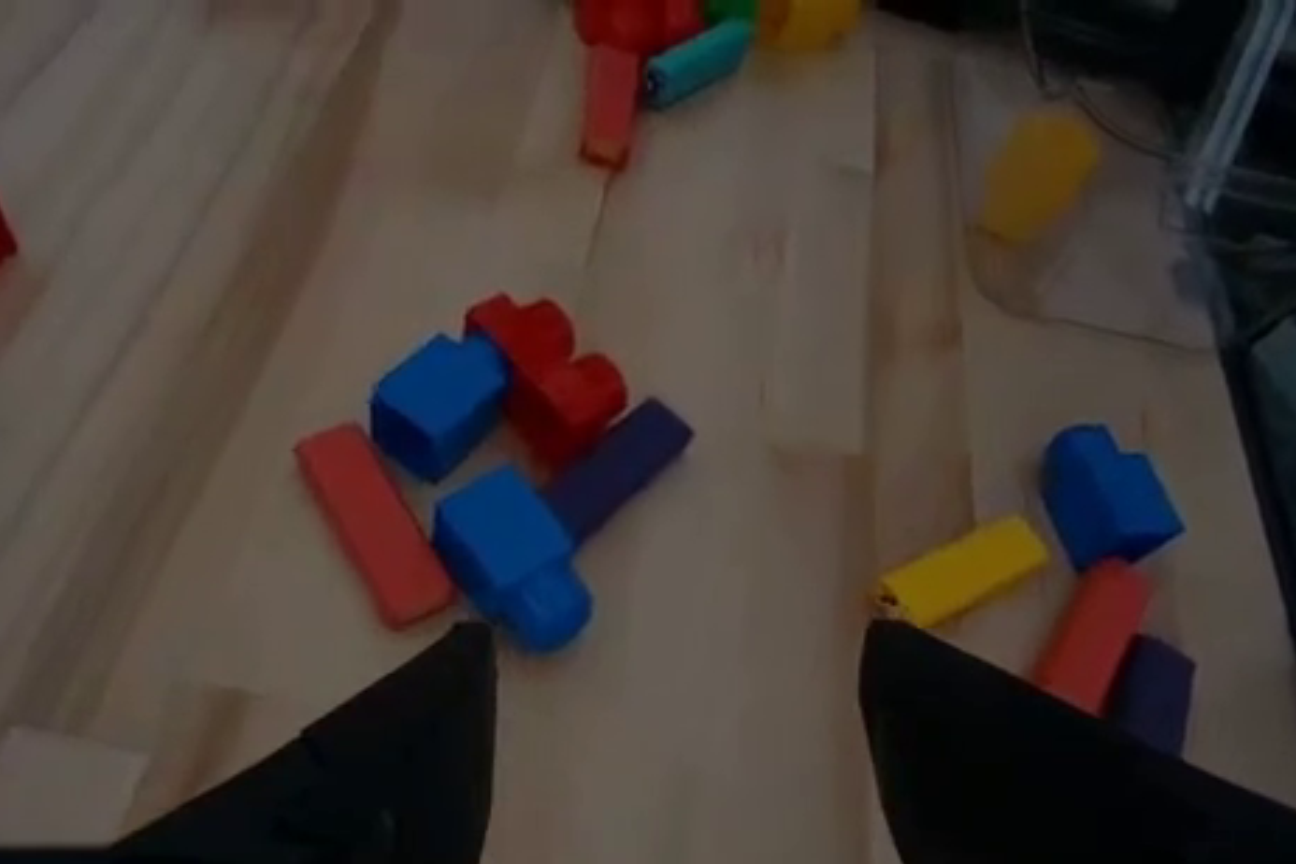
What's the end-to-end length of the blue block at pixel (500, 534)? approximately 2.4 in
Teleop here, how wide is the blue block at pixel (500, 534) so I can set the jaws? approximately 1.5 in
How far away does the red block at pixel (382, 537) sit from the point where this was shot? approximately 12.2 in
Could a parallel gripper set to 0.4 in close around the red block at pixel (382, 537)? nope
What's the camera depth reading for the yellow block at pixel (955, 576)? approximately 13.9 in
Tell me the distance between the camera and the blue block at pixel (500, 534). approximately 11.8 in
